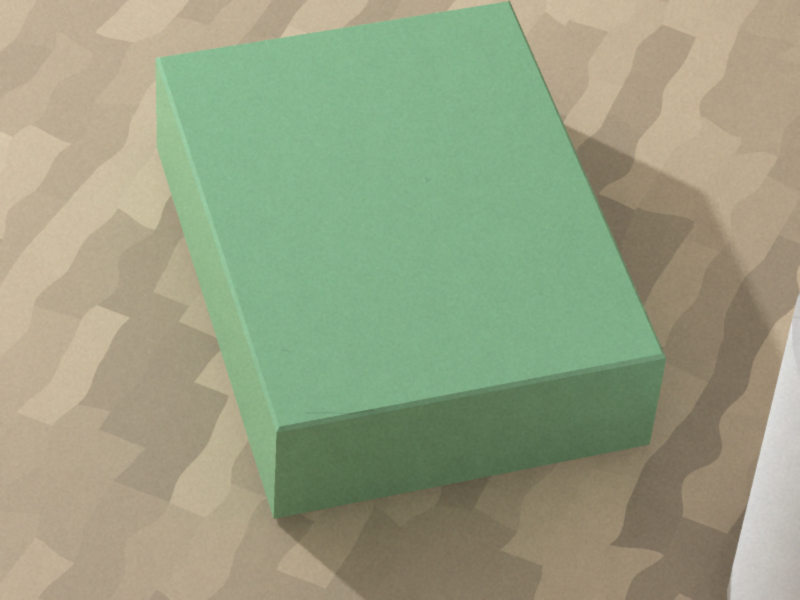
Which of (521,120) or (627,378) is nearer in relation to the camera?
(627,378)

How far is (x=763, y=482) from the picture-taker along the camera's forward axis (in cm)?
57.2

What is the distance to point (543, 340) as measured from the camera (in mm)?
616

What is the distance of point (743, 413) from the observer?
646 mm

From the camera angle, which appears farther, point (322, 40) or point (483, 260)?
point (322, 40)

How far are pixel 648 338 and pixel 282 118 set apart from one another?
3.92 inches

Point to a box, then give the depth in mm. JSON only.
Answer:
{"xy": [402, 258], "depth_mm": 629}

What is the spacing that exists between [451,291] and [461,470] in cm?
3.8

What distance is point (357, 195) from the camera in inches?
25.19

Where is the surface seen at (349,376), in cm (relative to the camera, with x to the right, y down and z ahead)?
(-1.0, 1.6, 60.7)

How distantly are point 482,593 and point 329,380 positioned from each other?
5.5 cm

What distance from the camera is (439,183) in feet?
2.111

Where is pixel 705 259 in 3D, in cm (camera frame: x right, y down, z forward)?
(7.1, -0.9, 67.5)

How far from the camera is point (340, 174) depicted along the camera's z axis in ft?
2.111

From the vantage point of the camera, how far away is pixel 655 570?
0.617 metres

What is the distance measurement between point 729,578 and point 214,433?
0.115 meters

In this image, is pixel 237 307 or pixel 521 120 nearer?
pixel 237 307

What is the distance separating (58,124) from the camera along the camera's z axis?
2.271ft
